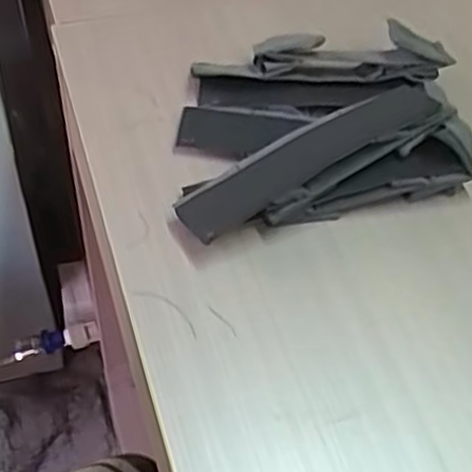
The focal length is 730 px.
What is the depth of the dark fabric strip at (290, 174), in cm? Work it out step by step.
Endpoints: (184, 227), (423, 87)
Real size: about 18.0 cm
Apparent size = sqrt((423 - 184)^2 + (227 - 87)^2) = 277 px
Distance = focal length * real size / apparent size = 730 * 18.0 / 277 = 47.4 cm
